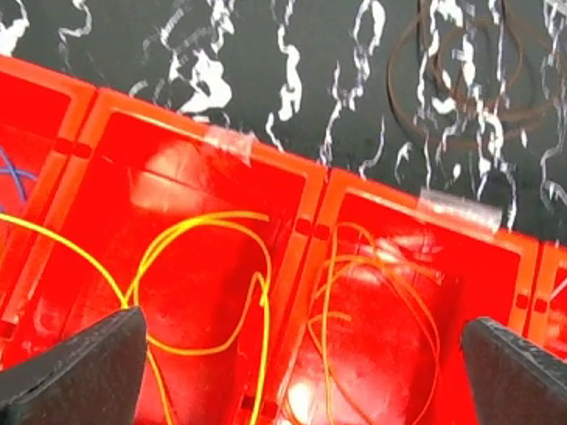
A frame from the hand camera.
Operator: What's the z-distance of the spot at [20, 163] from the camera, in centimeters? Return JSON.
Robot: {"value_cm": 36.5}
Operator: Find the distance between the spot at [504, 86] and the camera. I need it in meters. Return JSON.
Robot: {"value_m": 0.433}
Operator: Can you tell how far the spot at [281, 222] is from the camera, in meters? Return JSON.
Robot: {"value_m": 0.363}
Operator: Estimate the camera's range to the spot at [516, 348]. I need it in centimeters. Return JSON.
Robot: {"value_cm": 11.3}
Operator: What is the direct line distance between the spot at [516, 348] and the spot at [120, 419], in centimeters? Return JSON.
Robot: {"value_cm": 8.1}
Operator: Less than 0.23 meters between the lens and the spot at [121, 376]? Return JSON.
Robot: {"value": true}
